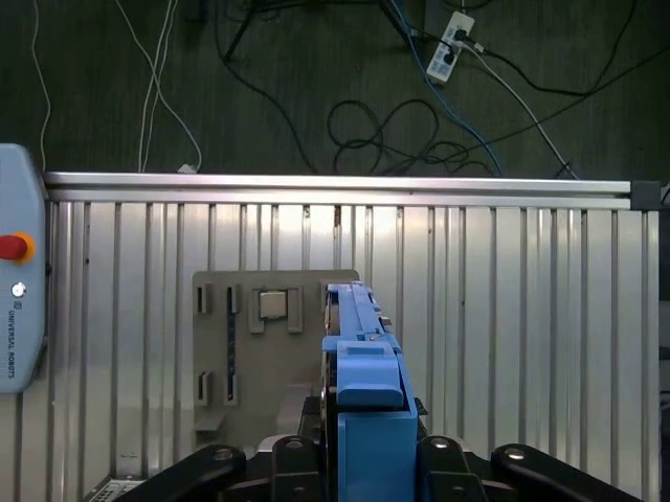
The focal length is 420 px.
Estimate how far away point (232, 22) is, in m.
1.381
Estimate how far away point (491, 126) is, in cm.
139.3
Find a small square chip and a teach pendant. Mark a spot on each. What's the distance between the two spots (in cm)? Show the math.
Small square chip: at (273, 304), depth ≈ 50.9 cm
Teach pendant: at (16, 303), depth ≈ 48.5 cm
Difference across the image ≈ 30.2 cm
Depth difference = 50.9 − 48.5 = 2.4 cm
Total distance = √(difference across the image² + depth difference²) = √(30.2² + 2.4²) = 30.3 cm
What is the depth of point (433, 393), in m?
0.526
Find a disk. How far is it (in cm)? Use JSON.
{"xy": [361, 361], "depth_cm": 12.0}
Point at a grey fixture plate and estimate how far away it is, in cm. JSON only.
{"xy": [262, 356], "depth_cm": 51.5}
